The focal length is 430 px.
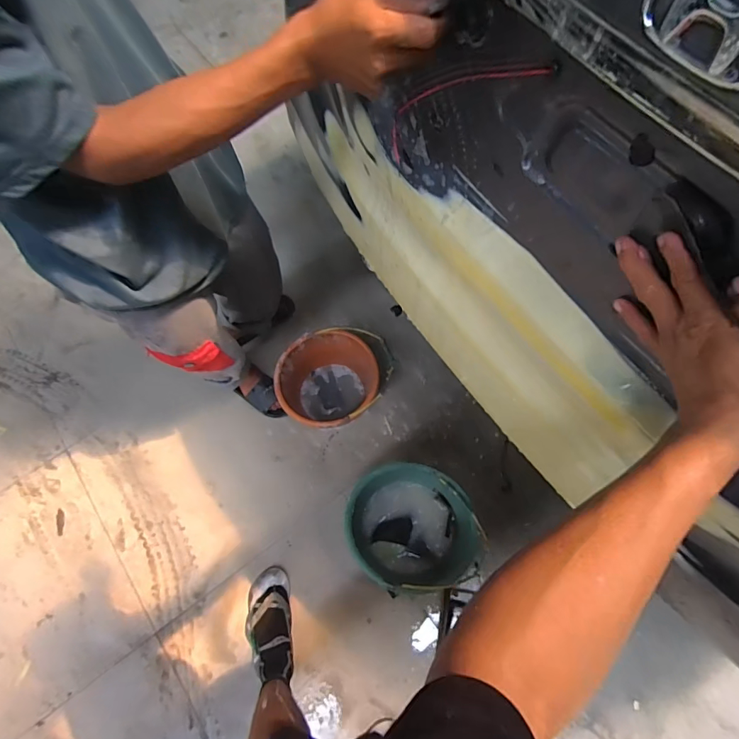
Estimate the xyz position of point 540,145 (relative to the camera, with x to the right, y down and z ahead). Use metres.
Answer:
(0.153, -0.202, 0.402)

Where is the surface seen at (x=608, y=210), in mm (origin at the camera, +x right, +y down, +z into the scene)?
(202, -135, 380)

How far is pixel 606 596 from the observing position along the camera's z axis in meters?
0.27

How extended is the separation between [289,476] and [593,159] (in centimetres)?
110.2

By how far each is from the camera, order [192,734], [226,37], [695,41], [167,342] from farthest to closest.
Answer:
[226,37]
[192,734]
[167,342]
[695,41]

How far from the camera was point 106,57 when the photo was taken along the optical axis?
0.45 m

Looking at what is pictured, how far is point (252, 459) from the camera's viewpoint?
1270 millimetres

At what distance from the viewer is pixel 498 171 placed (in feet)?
1.45

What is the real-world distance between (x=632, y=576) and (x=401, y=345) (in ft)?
3.83

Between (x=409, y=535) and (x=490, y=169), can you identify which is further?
(x=409, y=535)

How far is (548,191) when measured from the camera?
1.357 feet

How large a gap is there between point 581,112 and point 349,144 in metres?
0.34

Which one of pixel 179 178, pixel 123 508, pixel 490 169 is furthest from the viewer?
pixel 123 508

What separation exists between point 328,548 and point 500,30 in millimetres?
1174

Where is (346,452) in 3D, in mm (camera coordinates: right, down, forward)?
(-72, 249, 1300)

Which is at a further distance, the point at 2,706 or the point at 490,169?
the point at 2,706

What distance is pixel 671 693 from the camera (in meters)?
1.05

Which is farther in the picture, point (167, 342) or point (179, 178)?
point (167, 342)

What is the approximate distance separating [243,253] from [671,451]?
0.76 metres

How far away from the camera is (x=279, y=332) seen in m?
1.41

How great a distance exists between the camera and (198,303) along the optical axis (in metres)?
0.71

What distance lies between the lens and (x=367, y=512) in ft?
3.75

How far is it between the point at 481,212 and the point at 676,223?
7.52 inches
